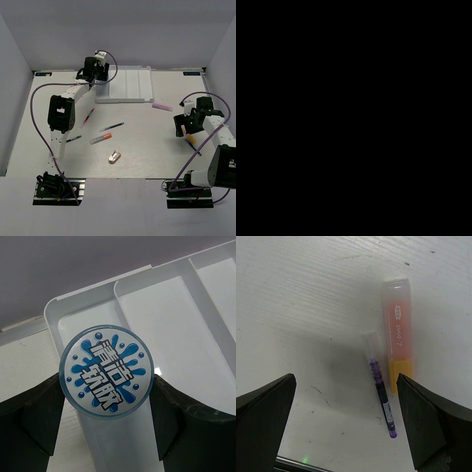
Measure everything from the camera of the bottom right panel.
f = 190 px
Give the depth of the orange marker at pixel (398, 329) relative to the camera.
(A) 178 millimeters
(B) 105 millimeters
A
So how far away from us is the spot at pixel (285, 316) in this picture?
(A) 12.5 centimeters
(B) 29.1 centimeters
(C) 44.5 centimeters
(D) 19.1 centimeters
D
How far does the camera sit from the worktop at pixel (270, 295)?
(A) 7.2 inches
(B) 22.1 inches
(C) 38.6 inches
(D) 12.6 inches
A
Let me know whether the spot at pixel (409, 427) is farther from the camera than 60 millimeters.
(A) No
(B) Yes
B
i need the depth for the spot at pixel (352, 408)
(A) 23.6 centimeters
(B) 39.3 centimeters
A
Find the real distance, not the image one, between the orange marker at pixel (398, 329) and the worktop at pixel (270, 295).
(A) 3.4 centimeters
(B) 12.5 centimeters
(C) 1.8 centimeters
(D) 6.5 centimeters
B
